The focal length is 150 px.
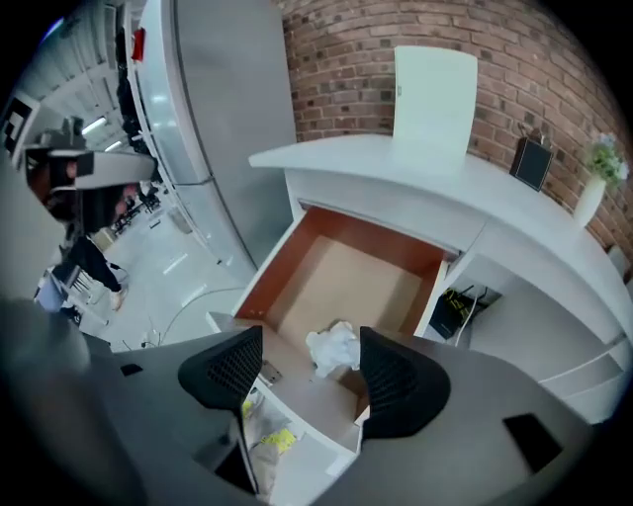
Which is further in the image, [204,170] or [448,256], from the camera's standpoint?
[204,170]

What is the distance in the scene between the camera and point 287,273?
0.337 m

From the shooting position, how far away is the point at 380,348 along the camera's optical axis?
0.065m

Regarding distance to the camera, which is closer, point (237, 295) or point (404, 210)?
point (404, 210)

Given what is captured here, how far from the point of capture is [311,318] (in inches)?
11.94

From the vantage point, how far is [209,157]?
0.370m

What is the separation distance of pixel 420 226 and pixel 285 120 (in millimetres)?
752

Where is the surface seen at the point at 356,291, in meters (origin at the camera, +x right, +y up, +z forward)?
(0.085, -0.076, 0.302)

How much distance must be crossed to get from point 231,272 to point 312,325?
0.824m

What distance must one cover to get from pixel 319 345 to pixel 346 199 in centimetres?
25.8

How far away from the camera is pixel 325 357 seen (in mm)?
232

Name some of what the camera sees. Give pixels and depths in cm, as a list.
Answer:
- open drawer (280, 264): 30.7 cm

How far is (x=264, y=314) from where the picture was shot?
0.325 metres

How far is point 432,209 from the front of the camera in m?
0.146

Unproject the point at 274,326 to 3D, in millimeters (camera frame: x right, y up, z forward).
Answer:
(-95, -164, 314)

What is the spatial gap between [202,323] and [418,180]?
1108 mm

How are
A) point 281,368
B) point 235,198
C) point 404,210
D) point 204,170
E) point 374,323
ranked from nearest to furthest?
point 404,210 → point 281,368 → point 374,323 → point 204,170 → point 235,198

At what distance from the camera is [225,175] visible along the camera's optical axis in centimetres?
44.5
